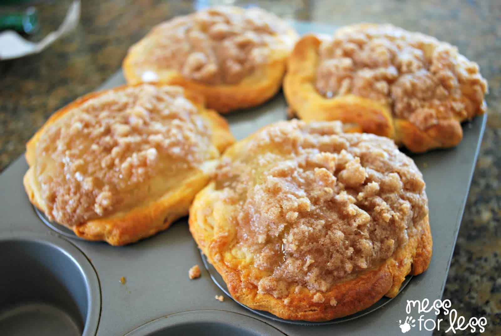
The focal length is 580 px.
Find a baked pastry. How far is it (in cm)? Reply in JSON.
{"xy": [313, 220], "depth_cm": 23.7}
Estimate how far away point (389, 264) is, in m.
0.239
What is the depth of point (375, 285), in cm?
23.3
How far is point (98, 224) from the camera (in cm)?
26.3
